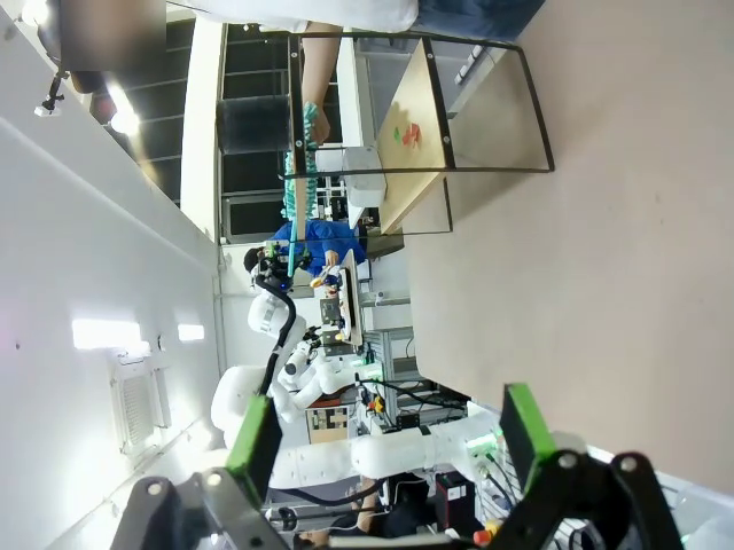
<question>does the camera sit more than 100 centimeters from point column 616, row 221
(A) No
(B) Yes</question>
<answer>A</answer>
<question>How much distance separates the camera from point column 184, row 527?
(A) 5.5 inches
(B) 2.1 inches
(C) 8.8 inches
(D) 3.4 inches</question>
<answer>D</answer>
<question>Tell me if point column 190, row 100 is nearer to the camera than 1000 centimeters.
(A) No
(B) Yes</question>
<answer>B</answer>
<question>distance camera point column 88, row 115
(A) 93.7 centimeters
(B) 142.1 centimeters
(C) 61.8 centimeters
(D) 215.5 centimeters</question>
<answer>D</answer>
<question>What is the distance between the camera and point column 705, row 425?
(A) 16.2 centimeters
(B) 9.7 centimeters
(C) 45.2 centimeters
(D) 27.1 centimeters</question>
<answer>D</answer>
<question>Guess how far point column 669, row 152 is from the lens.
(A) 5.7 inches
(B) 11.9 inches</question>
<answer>B</answer>
